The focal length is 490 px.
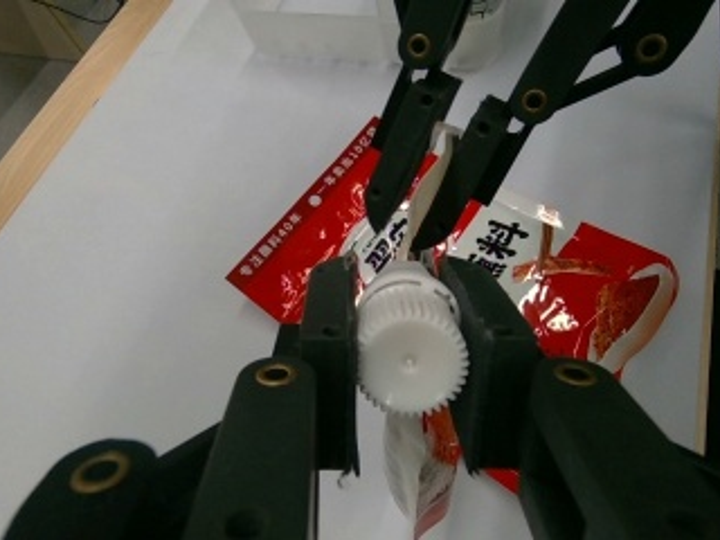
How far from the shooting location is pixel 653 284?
26.9 centimetres

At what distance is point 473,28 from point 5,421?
410 mm

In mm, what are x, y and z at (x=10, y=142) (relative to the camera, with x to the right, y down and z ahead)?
(-1015, -369, 1375)

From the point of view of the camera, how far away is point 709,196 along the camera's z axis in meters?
0.302

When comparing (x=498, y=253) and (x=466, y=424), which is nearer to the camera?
(x=466, y=424)

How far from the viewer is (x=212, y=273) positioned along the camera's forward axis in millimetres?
335

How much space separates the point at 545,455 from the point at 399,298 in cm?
3.5

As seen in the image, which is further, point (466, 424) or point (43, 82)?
point (43, 82)

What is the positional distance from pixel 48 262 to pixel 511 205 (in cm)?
33.9

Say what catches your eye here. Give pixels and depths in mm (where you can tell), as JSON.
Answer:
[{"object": "pouch", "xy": [419, 473]}, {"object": "red packet", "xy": [588, 293], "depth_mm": 271}]

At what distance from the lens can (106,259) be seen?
1.163ft

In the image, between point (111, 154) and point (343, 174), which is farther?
point (111, 154)

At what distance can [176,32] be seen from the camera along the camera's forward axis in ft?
1.548

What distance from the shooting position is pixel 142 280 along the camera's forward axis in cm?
34.1

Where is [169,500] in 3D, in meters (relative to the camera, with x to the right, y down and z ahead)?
(-0.024, 0.029, 0.061)

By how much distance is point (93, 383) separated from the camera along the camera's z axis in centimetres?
31.0

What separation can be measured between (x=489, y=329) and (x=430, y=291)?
0.055 feet

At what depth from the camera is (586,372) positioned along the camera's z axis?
0.240 feet
